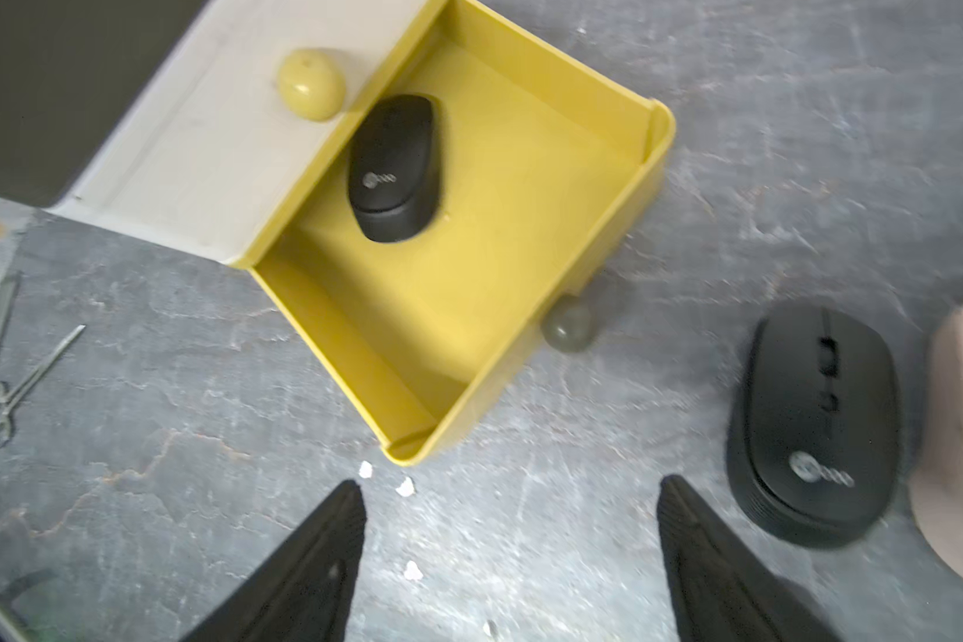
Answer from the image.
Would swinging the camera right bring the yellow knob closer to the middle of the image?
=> No.
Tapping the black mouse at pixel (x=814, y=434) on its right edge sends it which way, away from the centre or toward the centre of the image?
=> Toward the centre.
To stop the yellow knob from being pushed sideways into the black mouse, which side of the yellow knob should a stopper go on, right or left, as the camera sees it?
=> Right.
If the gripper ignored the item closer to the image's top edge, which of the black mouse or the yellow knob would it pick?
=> The black mouse.
